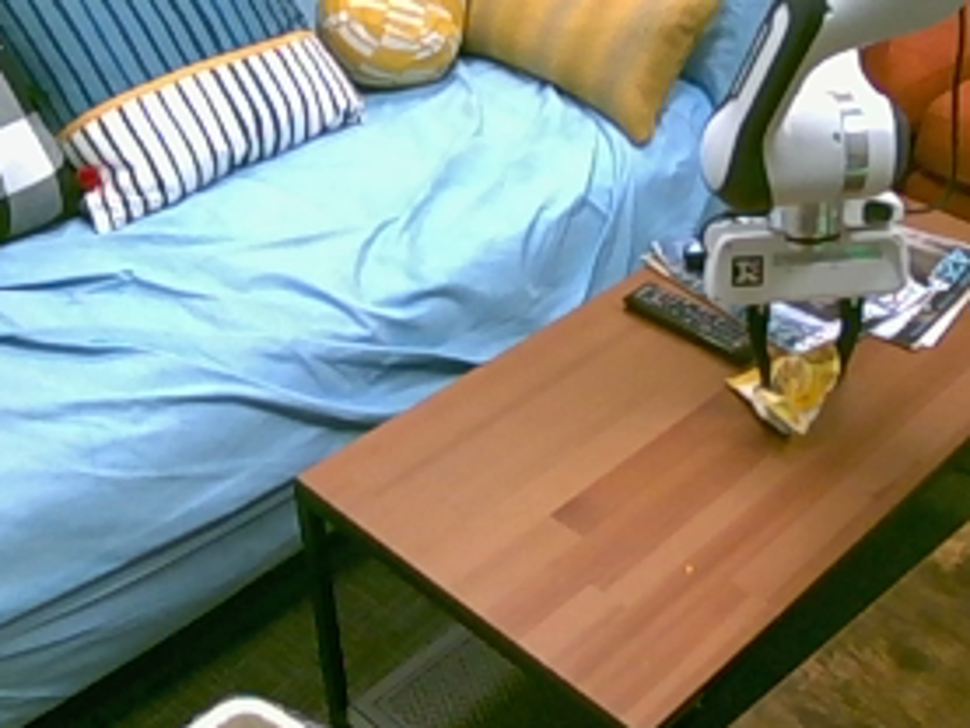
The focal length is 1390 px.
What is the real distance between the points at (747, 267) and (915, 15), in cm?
36.6
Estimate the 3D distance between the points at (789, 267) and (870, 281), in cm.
8.3
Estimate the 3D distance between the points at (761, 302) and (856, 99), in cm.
24.7
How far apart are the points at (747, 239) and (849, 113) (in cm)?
18.7
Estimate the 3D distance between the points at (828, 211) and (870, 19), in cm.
29.2
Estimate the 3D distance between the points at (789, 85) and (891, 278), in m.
0.333
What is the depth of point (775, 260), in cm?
134.3
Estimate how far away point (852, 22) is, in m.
1.040
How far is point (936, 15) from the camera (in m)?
1.034
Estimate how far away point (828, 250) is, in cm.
134.5
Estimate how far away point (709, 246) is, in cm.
134.3
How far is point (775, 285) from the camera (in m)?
1.350
